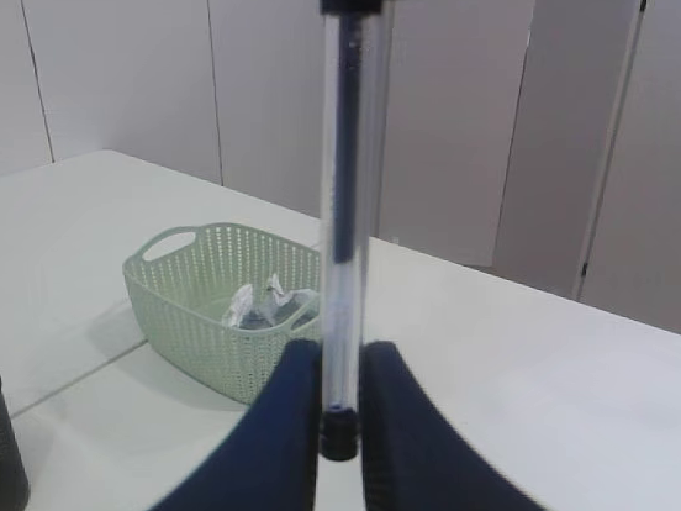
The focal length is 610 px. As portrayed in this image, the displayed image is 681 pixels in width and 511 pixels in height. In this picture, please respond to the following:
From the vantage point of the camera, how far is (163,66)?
4.223 ft

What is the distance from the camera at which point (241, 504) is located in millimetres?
69

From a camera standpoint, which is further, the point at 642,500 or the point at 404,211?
the point at 404,211

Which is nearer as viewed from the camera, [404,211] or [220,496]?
[220,496]

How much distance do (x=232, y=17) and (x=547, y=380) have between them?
3.724 feet

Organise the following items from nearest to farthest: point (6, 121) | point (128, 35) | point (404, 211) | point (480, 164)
point (6, 121) < point (128, 35) < point (480, 164) < point (404, 211)

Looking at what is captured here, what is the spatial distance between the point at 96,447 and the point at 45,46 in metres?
0.84

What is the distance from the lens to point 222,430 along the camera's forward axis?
0.53m

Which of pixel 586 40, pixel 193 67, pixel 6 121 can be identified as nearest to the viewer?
pixel 6 121

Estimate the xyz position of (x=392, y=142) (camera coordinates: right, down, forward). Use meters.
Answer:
(0.176, -0.380, 2.025)

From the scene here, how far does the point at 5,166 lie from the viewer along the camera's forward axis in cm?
108.3

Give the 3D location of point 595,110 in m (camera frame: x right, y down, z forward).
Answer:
(0.641, -0.366, 1.532)

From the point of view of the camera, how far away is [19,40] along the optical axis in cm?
103.4

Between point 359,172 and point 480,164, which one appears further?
point 480,164

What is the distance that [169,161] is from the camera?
138.2 centimetres

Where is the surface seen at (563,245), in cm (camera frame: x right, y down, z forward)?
(63.5, -3.1, 175.0)

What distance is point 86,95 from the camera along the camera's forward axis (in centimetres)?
116.8

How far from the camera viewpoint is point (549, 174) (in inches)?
68.20

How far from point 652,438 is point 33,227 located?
2.708 ft

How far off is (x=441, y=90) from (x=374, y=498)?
1.88 m

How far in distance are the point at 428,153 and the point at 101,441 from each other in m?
1.62

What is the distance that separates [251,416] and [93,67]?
123.0 cm

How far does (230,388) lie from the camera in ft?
1.82
